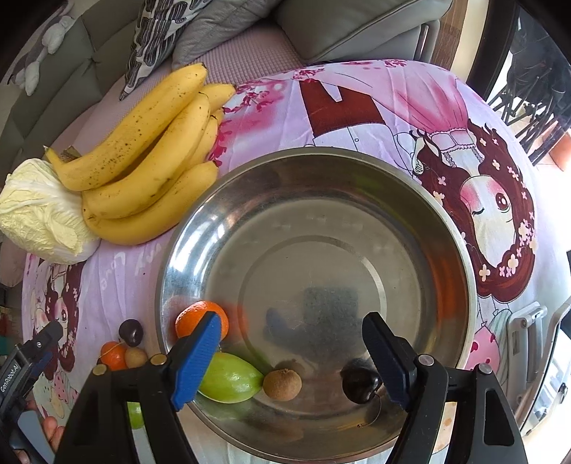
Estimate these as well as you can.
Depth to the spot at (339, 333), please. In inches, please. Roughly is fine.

6 inches

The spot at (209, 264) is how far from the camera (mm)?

183 millimetres

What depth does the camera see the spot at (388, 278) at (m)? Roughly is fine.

0.16 metres

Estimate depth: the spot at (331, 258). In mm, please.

171 millimetres

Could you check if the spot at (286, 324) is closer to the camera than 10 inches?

Yes

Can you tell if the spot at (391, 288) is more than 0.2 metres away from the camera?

No

